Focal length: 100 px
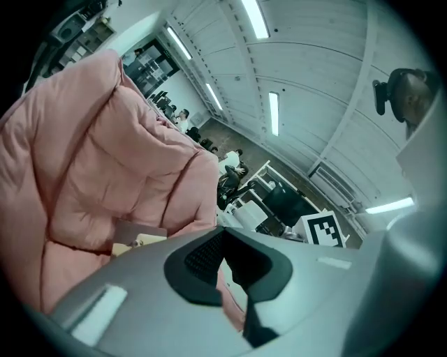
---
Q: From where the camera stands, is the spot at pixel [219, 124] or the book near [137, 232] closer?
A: book near [137, 232]
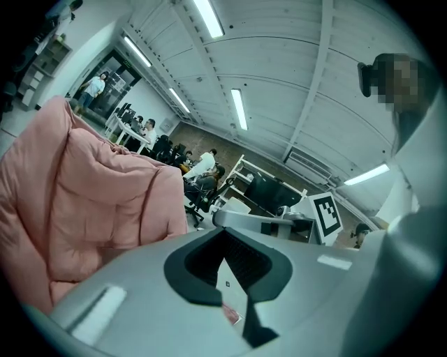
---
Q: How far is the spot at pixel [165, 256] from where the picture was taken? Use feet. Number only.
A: 0.2
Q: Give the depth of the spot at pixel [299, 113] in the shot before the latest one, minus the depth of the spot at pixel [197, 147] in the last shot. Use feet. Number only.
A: -9.1
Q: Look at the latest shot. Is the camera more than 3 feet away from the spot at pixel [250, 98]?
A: yes
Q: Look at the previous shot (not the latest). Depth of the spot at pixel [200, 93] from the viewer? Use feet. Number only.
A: 13.8
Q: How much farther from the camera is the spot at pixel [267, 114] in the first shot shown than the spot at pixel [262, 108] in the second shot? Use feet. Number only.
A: 1.8
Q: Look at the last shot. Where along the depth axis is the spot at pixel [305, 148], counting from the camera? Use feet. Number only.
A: 7.8
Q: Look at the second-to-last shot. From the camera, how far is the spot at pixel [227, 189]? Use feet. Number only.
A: 5.9
